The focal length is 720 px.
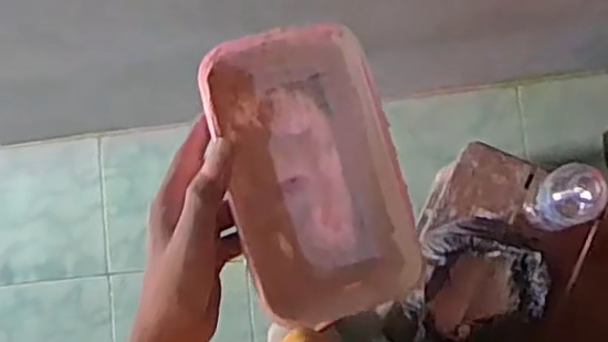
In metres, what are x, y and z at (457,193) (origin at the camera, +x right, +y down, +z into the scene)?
(0.205, 0.030, 0.963)

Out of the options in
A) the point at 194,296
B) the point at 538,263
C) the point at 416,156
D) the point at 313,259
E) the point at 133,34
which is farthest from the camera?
the point at 416,156

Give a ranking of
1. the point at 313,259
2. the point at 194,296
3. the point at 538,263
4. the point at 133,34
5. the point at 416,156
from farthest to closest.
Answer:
the point at 416,156
the point at 133,34
the point at 538,263
the point at 313,259
the point at 194,296

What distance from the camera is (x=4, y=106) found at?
1252mm

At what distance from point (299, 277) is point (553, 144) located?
42.93 inches

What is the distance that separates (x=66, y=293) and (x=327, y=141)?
1.181m

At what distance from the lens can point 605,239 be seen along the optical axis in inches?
36.32

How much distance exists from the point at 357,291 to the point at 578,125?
1.074 meters

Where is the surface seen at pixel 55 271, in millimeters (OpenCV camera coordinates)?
(-529, 214, 1538)

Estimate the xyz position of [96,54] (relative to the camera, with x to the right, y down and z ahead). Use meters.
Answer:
(-0.290, -0.162, 1.010)

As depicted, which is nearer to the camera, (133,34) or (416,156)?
(133,34)

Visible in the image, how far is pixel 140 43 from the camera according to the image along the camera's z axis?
97.9cm

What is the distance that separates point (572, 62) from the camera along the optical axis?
4.378ft

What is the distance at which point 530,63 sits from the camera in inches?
53.43

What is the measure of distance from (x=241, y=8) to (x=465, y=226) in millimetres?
400

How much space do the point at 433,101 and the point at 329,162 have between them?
100.2cm

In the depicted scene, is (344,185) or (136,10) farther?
(136,10)

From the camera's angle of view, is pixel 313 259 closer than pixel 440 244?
Yes

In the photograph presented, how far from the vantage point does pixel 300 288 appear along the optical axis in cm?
51.8

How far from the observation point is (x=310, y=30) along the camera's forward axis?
47.5 cm

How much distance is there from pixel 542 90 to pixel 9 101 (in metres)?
1.012

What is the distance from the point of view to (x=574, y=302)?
91.7cm

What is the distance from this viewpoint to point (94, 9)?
0.892 m
